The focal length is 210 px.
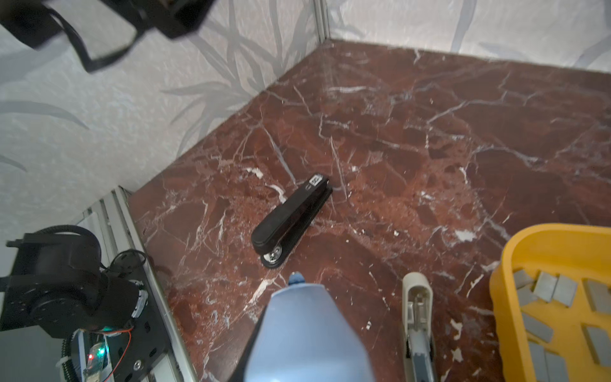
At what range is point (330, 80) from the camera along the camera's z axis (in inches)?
21.19

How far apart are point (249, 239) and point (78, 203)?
0.453 metres

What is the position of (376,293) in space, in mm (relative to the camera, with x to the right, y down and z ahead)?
(94, 112, 257)

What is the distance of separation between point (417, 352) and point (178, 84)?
63.9 centimetres

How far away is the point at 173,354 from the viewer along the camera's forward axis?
0.282 m

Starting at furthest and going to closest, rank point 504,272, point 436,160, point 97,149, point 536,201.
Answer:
1. point 97,149
2. point 436,160
3. point 536,201
4. point 504,272

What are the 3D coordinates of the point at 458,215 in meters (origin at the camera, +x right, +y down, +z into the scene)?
(0.210, 0.027, 0.281)

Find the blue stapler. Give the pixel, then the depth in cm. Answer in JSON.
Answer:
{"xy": [307, 330], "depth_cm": 8.0}

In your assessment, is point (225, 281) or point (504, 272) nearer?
point (504, 272)

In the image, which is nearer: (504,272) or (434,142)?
(504,272)

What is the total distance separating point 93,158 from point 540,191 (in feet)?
2.577

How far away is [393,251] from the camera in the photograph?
0.278 meters

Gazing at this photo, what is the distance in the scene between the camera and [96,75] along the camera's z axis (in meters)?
0.422

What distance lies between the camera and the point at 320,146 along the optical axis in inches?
16.44

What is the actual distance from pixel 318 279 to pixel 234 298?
12.0cm

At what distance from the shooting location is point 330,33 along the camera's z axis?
0.697m

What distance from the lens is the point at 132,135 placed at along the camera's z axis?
1.647 ft

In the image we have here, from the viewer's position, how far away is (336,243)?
0.303 meters
